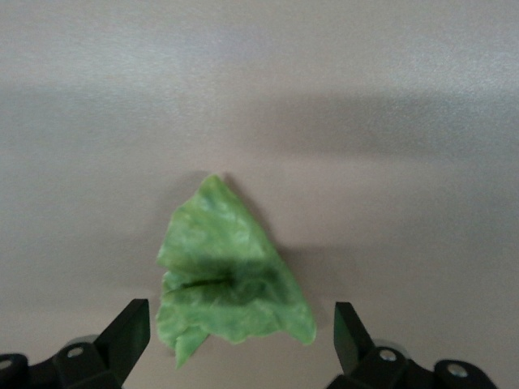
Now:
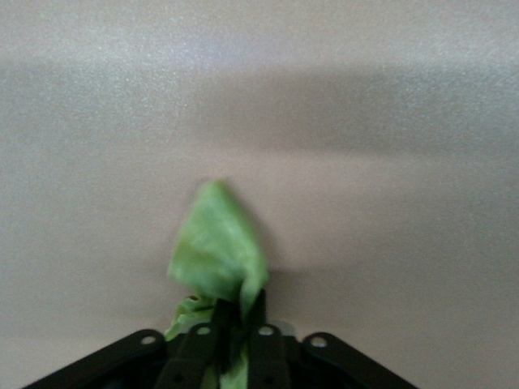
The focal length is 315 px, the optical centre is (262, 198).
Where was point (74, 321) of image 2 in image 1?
[120, 284]
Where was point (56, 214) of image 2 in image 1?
[112, 193]
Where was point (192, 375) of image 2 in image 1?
on the gripper
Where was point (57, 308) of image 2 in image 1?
[106, 273]
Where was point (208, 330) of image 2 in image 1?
on the gripper
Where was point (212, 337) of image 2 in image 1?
on the gripper
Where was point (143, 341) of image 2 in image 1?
on the gripper
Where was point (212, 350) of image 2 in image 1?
on the gripper
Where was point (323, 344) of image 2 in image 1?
on the gripper
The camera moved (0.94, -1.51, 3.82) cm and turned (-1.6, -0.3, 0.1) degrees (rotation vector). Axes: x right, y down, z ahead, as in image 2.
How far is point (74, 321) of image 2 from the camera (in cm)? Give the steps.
Same point in image 1: (120, 284)
Lens distortion: small
Without the rotation = (120, 284) rotated by (1.6, 0.3, -0.1) degrees = (123, 275)
Parallax in x = 123 − 74 = 49 px
Pixels from centre = 123 − 262 = -139 px
Depth = (focal length × move right − pixels from centre × move ahead) / parallax = (315 × 0.94 − (-139) × 3.82) / 49 = (296.1 − (-530.98)) / 49 = 827.08 / 49 = 16.9 cm
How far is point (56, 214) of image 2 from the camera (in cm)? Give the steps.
Same point in image 1: (112, 193)
Lens distortion: small
Without the rotation = (112, 193) rotated by (1.6, 0.3, -0.1) degrees = (114, 184)
Parallax in x = 114 − 56 = 58 px
Pixels from centre = 114 − 262 = -148 px
Depth = (focal length × move right − pixels from centre × move ahead) / parallax = (315 × 0.94 − (-148) × 3.82) / 58 = (296.1 − (-565.36)) / 58 = 861.46 / 58 = 14.9 cm
